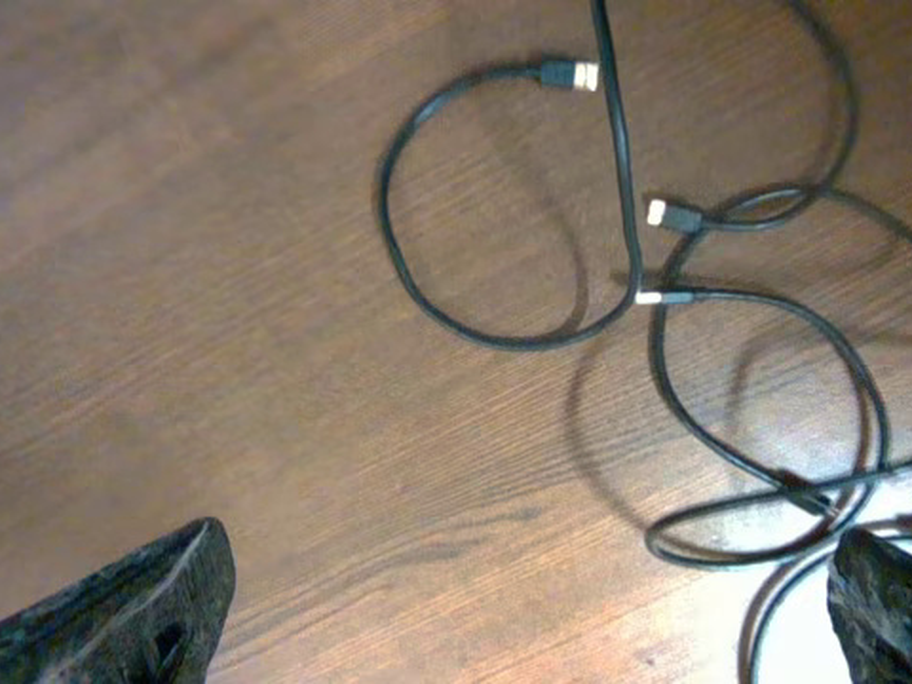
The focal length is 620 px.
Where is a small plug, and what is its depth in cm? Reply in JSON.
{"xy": [669, 215], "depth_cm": 34.4}
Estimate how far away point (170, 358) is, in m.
0.361
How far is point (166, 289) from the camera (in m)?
0.359
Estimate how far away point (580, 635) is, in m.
0.359
